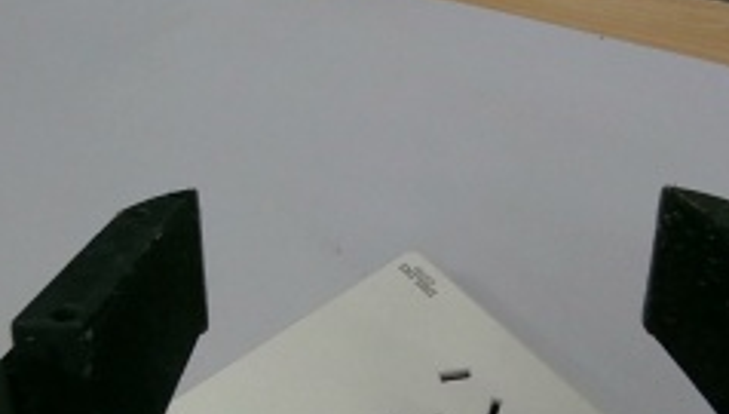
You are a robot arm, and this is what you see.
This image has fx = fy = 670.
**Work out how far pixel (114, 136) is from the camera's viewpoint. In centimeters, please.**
About 30.5 centimeters.

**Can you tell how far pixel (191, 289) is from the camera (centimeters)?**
About 10.5 centimeters.

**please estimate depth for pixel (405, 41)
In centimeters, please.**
About 33.5 centimeters.

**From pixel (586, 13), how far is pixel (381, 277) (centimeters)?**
About 25.0 centimeters.

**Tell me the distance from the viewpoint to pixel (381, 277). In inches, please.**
About 7.7 inches.

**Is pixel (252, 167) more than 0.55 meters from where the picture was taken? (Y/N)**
N.

